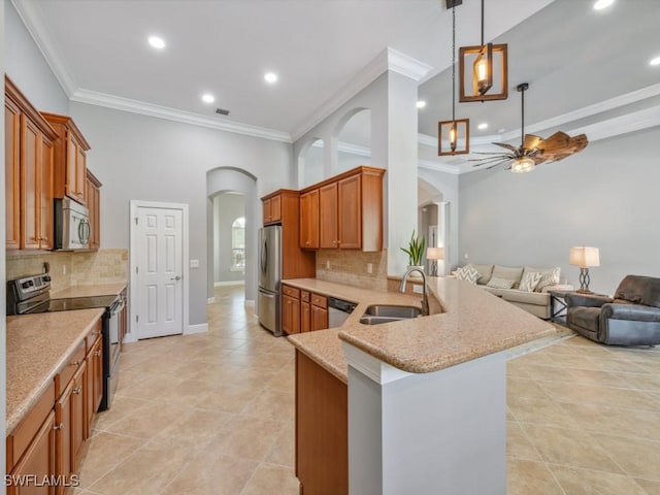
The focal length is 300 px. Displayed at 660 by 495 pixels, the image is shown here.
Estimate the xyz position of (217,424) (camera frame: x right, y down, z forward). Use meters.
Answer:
(-0.91, 1.42, 2.40)

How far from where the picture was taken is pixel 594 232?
5.44 m

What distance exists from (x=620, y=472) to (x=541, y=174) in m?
5.82

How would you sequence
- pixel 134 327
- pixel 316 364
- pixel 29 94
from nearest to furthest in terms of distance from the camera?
1. pixel 316 364
2. pixel 29 94
3. pixel 134 327

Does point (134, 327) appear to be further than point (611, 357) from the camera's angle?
Yes

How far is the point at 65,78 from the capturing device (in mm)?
3770

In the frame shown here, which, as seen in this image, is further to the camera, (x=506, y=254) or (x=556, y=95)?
(x=506, y=254)

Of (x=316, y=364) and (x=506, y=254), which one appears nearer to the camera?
(x=316, y=364)

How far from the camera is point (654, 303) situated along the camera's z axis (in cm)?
408

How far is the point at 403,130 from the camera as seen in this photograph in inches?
144

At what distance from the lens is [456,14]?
2875mm

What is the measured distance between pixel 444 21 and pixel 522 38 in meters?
1.13

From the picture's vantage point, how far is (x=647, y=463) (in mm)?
1987

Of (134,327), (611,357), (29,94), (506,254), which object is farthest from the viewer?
(506,254)

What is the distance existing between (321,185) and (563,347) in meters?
4.10

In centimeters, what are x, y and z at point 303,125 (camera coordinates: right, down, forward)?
(-47, -217, 529)

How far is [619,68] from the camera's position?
158 inches

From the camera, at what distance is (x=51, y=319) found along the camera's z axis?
6.93 ft

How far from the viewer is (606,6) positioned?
114 inches

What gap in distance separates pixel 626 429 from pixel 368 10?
13.7 ft

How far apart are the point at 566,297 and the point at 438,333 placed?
5.30 m

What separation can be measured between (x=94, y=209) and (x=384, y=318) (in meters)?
3.89

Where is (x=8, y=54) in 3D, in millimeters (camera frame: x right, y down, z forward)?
(-2687, -1617, 2498)
